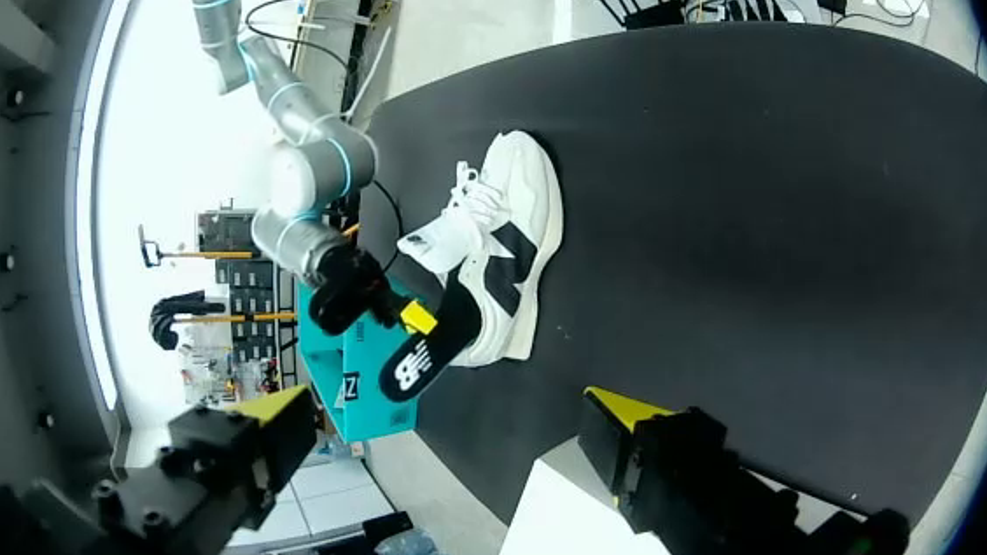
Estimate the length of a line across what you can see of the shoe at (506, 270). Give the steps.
True size ≈ 27.0 cm
Edge pixels: (487, 364), (534, 140)
Size in the image = sqrt((534 - 487)^2 + (364 - 140)^2) = 229 px
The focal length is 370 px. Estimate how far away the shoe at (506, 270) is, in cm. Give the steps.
Depth = focal length * true size / size in the image = 370 * 27.0 / 229 = 43.6 cm
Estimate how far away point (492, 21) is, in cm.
162.1
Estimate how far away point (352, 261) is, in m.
0.464
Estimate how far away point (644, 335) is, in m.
0.322
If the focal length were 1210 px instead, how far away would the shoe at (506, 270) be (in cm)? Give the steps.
Depth = focal length * true size / size in the image = 1210 * 27.0 / 229 = 142.7 cm
